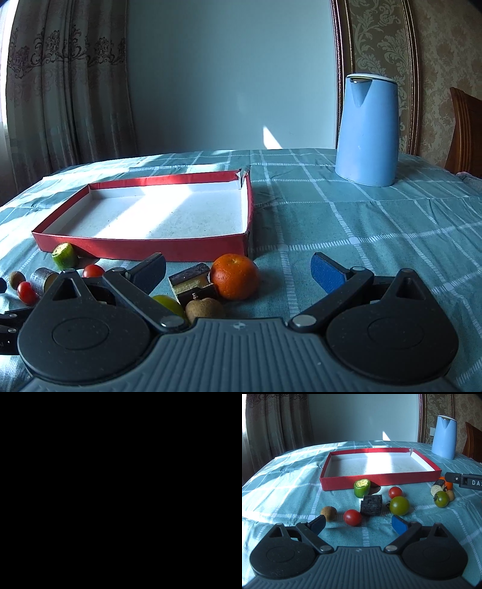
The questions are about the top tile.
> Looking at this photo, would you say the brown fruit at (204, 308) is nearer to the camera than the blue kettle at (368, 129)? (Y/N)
Y
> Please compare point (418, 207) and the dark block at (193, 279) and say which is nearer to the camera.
The dark block at (193, 279)
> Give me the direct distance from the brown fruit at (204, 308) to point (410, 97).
About 114.5 cm
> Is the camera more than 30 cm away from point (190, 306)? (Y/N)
N
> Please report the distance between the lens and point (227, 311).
About 17.6 cm
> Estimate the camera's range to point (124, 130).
About 130.3 cm
